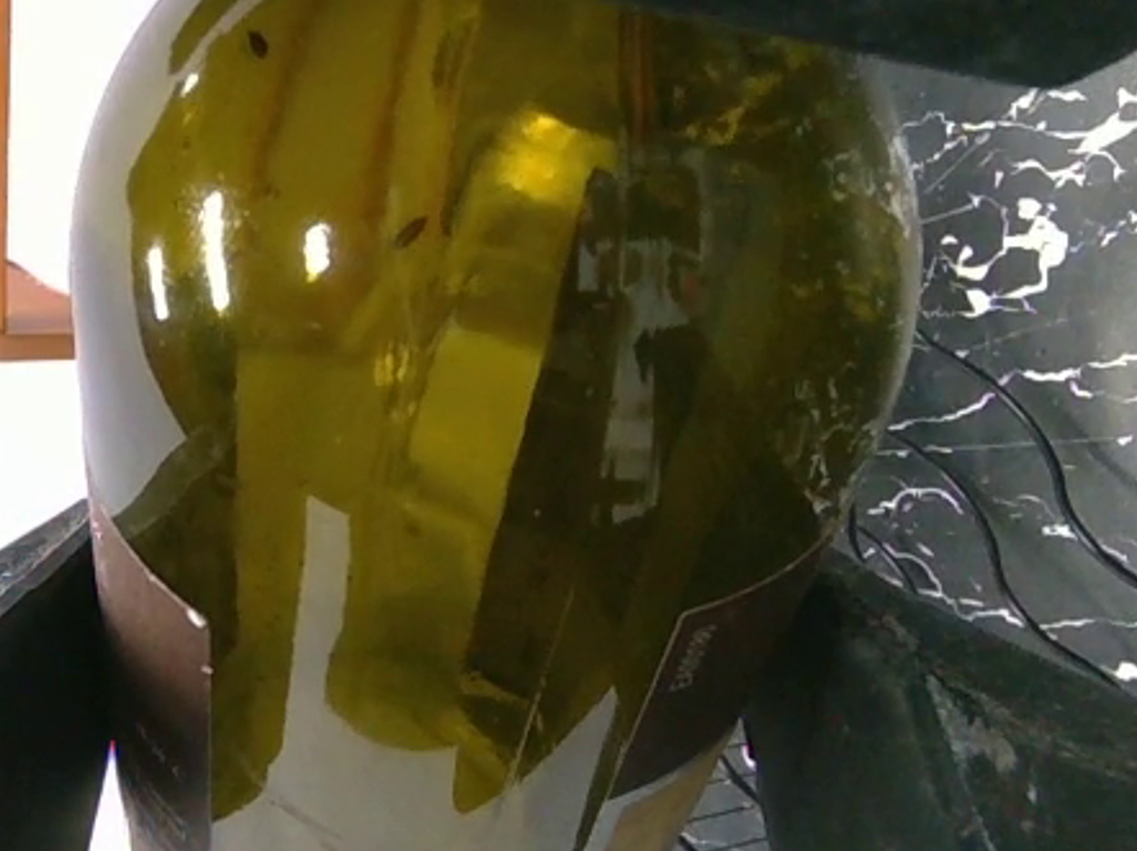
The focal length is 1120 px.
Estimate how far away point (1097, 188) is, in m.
0.34
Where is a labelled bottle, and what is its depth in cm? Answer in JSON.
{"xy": [497, 245], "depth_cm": 7.1}
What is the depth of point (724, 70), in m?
0.07
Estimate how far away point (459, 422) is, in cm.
7.4
